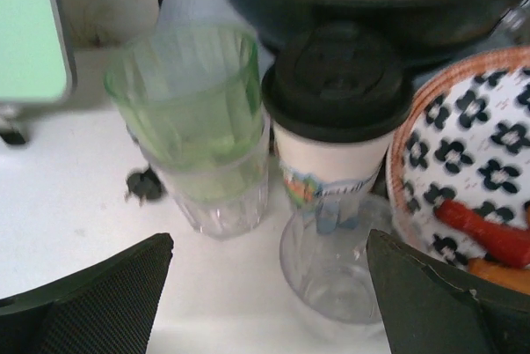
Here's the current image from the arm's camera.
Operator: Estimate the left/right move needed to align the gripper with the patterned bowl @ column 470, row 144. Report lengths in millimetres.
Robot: 151mm to the right.
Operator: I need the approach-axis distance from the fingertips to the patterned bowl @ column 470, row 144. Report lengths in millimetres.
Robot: 108mm.
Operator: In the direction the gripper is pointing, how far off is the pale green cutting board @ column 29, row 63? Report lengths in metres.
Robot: 0.204m.
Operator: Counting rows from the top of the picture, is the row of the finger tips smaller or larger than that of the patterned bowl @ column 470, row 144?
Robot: Larger.
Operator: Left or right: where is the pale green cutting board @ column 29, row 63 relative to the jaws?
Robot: Left.
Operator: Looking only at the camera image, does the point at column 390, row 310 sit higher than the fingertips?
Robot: No.
